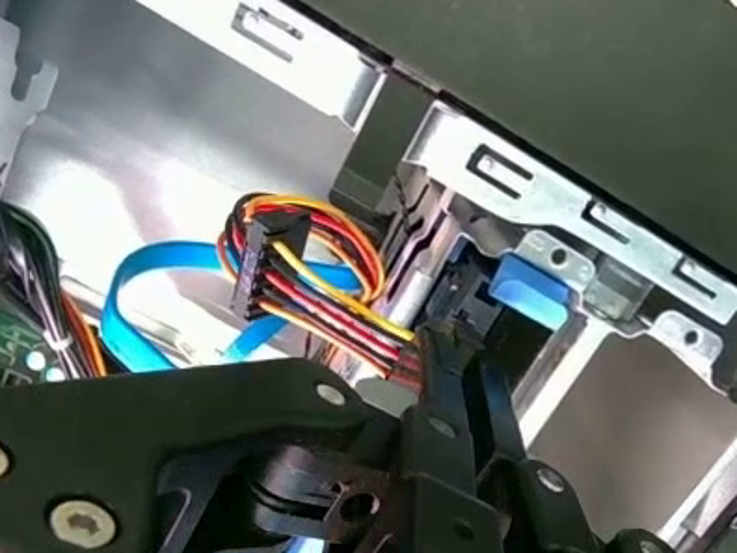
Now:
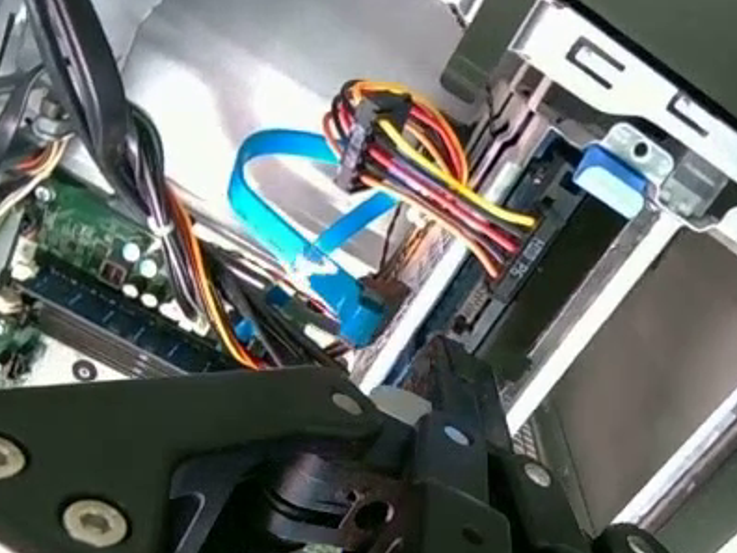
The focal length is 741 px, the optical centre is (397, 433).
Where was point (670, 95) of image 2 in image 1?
[585, 203]
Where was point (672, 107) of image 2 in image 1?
[588, 214]
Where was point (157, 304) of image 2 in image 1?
hidden
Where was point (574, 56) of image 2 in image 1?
[475, 166]
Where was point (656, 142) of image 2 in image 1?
[574, 248]
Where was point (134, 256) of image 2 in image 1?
[40, 364]
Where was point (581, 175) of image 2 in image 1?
[498, 287]
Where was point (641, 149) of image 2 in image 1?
[559, 256]
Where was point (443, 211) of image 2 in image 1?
[346, 336]
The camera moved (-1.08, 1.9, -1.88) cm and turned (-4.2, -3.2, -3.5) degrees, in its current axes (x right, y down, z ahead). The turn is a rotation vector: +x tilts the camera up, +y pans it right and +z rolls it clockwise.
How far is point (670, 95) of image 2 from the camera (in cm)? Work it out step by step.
In image 1: (585, 203)
Lens distortion: small
With the camera's turn undone = (585, 203) rotated by (4.2, 3.2, 3.5) degrees = (651, 151)
Disparity in y = 151 - 95 = 56 px
Pixels from centre = 151 - 433 = -282 px
Depth = (focal length * move down - pixels from centre * move ahead) / disparity = (741 * 1.9 - (-282) * (-1.88)) / 56 = (1407.9 - 530.16) / 56 = 877.74 / 56 = 15.7 cm
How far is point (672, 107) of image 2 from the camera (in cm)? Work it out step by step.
In image 1: (588, 214)
Lens distortion: small
With the camera's turn undone = (588, 214) rotated by (4.2, 3.2, 3.5) degrees = (654, 163)
Disparity in y = 163 - 107 = 56 px
Pixels from centre = 163 - 433 = -270 px
Depth = (focal length * move down - pixels from centre * move ahead) / disparity = (741 * 1.9 - (-270) * (-1.88)) / 56 = (1407.9 - 507.6) / 56 = 900.3 / 56 = 16.1 cm
